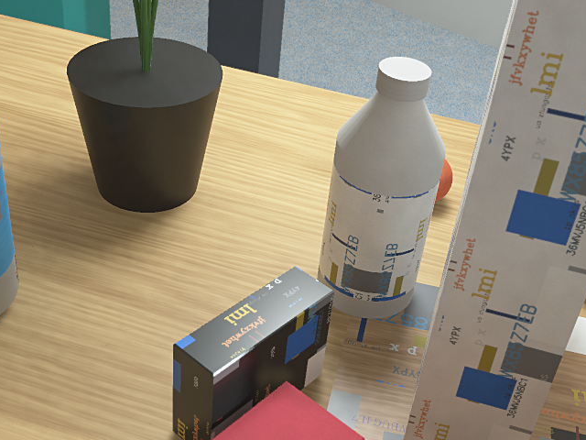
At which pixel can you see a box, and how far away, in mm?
[250, 354], 419 mm

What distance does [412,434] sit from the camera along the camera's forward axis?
1.415 feet

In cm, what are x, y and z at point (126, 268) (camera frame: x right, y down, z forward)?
(-11.1, 3.2, 56.0)

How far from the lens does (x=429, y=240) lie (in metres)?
0.615

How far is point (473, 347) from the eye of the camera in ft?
1.269

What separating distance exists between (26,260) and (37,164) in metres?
0.116

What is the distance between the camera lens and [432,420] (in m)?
0.421

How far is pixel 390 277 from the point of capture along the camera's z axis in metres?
0.521

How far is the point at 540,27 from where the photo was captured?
0.970 ft

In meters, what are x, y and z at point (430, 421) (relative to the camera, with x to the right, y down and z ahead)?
(0.070, 0.102, 0.422)

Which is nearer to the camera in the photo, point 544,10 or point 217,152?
point 544,10

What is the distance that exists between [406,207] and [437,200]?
158mm

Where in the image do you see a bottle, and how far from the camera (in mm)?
(382, 194), 483 mm

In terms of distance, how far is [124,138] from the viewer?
561mm

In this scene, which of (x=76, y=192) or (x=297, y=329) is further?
(x=76, y=192)

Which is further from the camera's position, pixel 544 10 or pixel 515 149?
pixel 515 149

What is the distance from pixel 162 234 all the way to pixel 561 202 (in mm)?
329

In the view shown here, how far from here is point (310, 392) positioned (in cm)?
48.6

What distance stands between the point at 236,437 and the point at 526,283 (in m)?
0.158
